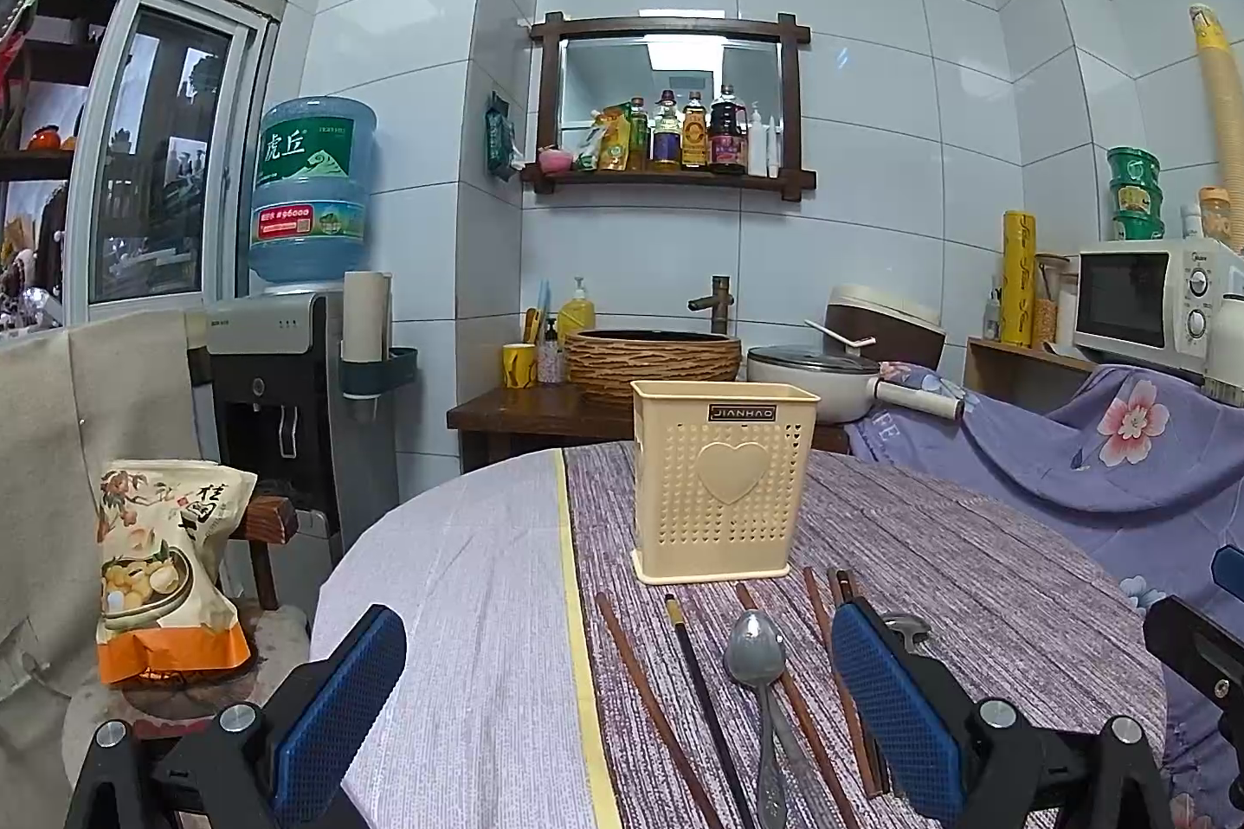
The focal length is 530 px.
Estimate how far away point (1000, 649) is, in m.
0.300
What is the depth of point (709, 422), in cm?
38.2
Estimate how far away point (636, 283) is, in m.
1.356
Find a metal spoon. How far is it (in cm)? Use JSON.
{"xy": [752, 649], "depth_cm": 29.9}
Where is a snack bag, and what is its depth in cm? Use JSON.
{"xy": [166, 517], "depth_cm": 39.1}
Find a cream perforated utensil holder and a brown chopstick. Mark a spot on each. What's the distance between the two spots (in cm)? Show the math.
Cream perforated utensil holder: pixel (724, 450), depth: about 38.9 cm
Brown chopstick: pixel (603, 602), depth: about 38.7 cm
Difference in the image plane: about 14.5 cm
Depth difference = 38.9 - 38.7 = 0.2 cm
Straight-line distance = sqrt(difference in the image plane^2 + depth difference^2) = sqrt(14.5^2 + 0.2^2) = 14.5 cm
